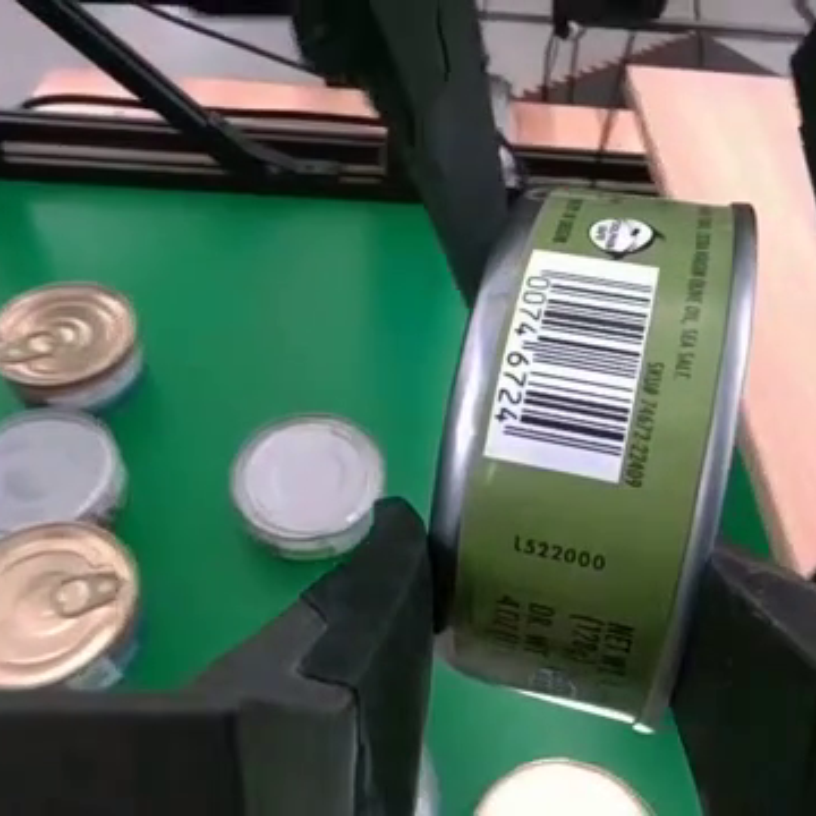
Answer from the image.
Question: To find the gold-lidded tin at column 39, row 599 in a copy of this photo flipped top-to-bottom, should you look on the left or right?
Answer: Left.

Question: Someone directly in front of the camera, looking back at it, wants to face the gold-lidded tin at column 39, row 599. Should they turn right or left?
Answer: Right.

